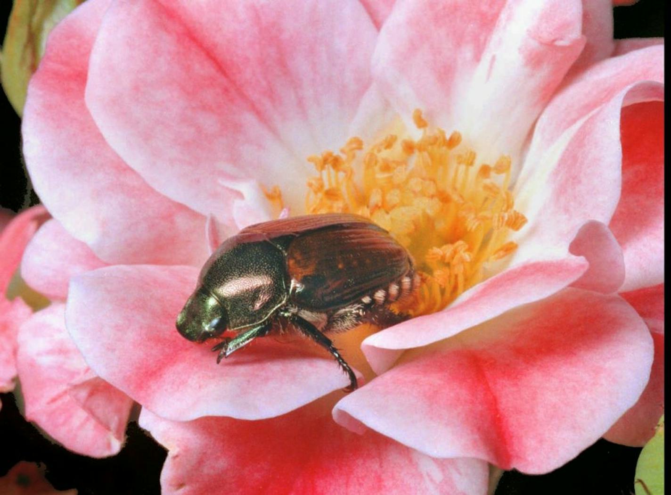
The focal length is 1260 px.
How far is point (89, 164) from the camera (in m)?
0.067
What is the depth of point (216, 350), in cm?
5.8
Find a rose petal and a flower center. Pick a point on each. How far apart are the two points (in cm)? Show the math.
Rose petal: at (514, 385), depth ~ 5.6 cm
Flower center: at (424, 206), depth ~ 7.3 cm
Gap across the image ~ 0.9 cm
Depth gap = 7.3 - 5.6 = 1.7 cm
Distance = sqrt(gap across the image**2 + depth gap**2) = sqrt(0.9**2 + 1.7**2) = 1.9 cm
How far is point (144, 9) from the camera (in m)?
0.066
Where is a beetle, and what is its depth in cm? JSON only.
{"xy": [299, 282], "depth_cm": 5.7}
